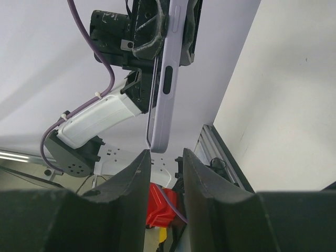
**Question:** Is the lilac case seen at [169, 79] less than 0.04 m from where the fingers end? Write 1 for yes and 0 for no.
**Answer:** 0

